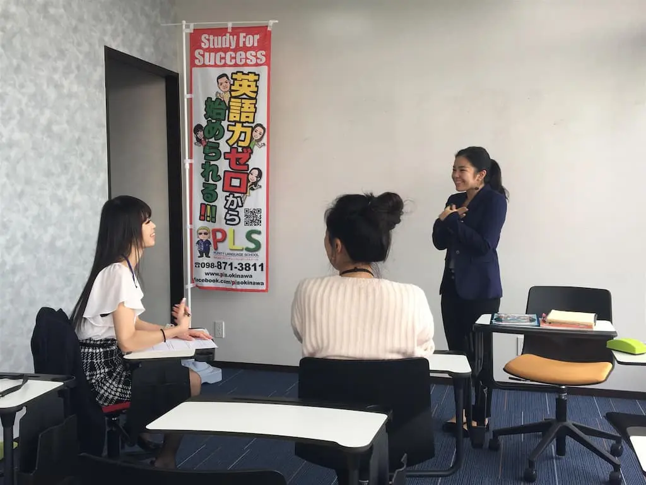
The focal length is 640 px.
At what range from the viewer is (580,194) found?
410cm

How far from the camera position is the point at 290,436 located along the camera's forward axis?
1493 millimetres

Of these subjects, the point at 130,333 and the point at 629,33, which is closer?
the point at 130,333

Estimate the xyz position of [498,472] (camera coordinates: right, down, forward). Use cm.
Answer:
(82, 107, 297)

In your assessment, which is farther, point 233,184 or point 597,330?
point 233,184

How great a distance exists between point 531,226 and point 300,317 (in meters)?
2.65

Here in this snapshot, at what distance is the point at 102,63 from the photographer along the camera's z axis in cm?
395

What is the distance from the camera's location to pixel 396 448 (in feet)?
6.36

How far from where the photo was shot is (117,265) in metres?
2.51

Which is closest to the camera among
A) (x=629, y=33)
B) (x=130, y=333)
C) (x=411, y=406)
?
(x=411, y=406)

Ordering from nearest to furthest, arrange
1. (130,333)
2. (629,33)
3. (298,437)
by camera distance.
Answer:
(298,437) < (130,333) < (629,33)

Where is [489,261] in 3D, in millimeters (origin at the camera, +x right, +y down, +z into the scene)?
(878, 101, 3357)

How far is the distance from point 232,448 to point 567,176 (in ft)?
8.72

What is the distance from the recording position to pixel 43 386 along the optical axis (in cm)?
204

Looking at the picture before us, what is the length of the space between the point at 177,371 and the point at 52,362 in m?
0.53

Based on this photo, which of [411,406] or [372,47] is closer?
[411,406]

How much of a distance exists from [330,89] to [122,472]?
12.2 ft

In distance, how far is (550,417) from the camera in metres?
3.63

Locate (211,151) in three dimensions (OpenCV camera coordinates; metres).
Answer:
(-0.78, -0.64, 4.48)

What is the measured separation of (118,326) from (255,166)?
217 centimetres

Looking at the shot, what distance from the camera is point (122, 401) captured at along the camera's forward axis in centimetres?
255

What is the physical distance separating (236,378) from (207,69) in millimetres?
2188

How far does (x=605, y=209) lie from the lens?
13.3ft
